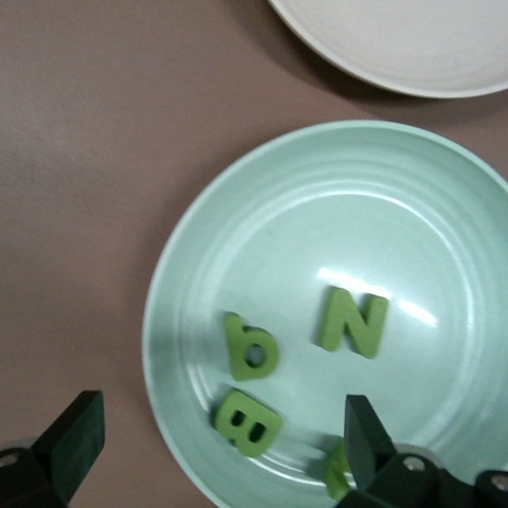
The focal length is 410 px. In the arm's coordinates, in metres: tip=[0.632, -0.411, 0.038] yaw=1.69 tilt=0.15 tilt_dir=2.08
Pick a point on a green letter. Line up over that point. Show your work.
Green letter: at (243, 420)
Going straight down, the gripper lands at: (219, 384)
Offset right in the image ≈ 0.010 m
Offset up in the image ≈ -0.016 m
Image right, in the arm's axes = (cos(yaw), sin(yaw)) = (cos(1.69), sin(1.69)) = (-0.119, 0.993)
Image up, in the arm's axes = (-sin(yaw), cos(yaw)) = (-0.993, -0.119)
Move = offset right × image right + offset up × image up = 0.010 × (-0.119, 0.993) + (-0.016) × (-0.993, -0.119) = (0.015, 0.012) m
Target = tip + move = (0.632, -0.411) + (0.015, 0.012) = (0.647, -0.399) m
Length of the move = √(0.015² + 0.012²) = 0.019 m
Lined up already (within 0.02 m)? 0.019 < 0.02, so yes
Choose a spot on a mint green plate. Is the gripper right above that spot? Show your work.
Mint green plate: at (382, 209)
Going straight down, the gripper lands at: (219, 384)
Offset right in the image ≈ 0.083 m
Offset up in the image ≈ 0.085 m
Image right, in the arm's axes = (cos(yaw), sin(yaw)) = (cos(1.69), sin(1.69)) = (-0.119, 0.993)
Image up, in the arm's axes = (-sin(yaw), cos(yaw)) = (-0.993, -0.119)
Move = offset right × image right + offset up × image up = 0.083 × (-0.119, 0.993) + 0.085 × (-0.993, -0.119) = (-0.094, 0.072) m
Target = tip + move = (0.632, -0.411) + (-0.094, 0.072) = (0.538, -0.339) m
Length of the move = √((-0.094)² + 0.072²) = 0.118 m
Lined up (within 0.02 m)? 0.118 ≥ 0.02, so no
